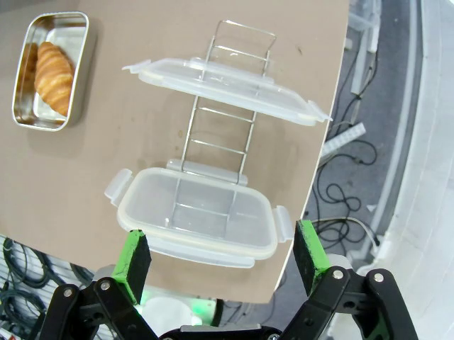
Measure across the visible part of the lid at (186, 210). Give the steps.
Actual span ~ 18.4 cm
Edges: (124, 196), (275, 230)
Span in pixels = sqrt((275 - 124)**2 + (230 - 196)**2) = 155 px
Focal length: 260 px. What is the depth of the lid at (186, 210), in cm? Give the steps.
Depth = focal length * actual span / span in pixels = 260 * 18.4 / 155 = 30.9 cm
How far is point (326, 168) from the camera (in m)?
1.36
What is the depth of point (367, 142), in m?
1.33
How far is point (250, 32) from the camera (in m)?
0.35
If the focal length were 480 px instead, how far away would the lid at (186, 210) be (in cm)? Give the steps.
Depth = focal length * actual span / span in pixels = 480 * 18.4 / 155 = 57.0 cm
